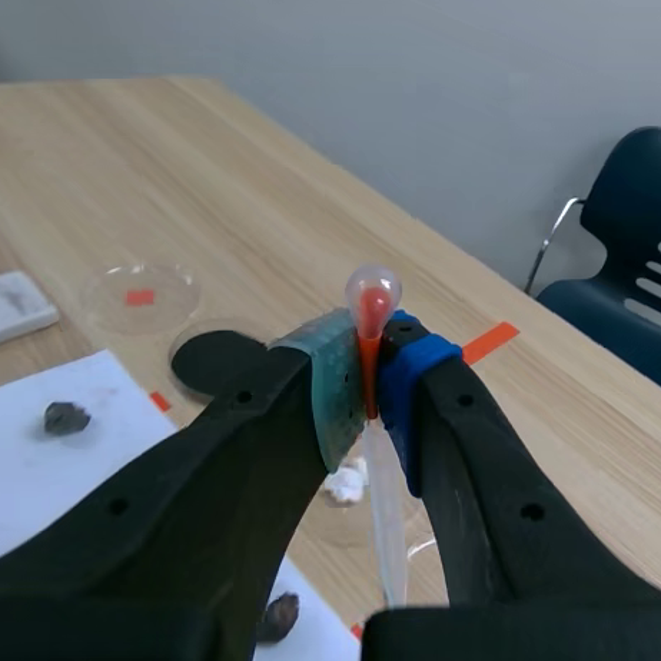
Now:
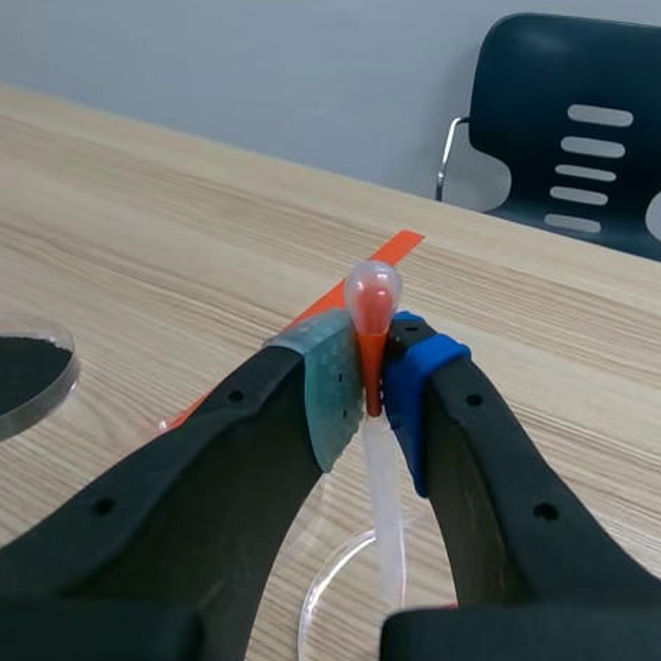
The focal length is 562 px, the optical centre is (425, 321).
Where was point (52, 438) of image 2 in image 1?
hidden
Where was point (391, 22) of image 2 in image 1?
[543, 102]
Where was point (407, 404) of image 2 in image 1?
on the gripper
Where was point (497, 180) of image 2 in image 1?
[593, 255]
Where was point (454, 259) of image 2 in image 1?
[536, 359]
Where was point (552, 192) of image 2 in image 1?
[638, 281]
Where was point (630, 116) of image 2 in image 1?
out of view
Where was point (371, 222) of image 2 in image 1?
[484, 308]
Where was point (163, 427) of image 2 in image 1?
hidden
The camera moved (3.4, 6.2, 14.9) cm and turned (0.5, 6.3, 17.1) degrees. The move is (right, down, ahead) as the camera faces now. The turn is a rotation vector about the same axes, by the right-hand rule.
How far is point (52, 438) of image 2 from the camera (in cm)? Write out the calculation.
Same point in image 1: hidden, so can't triangulate
Depth ≈ 24.8 cm
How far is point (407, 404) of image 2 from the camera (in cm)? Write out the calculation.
Same point in image 1: it moves with the camera, so can't triangulate
Depth ≈ 10.5 cm
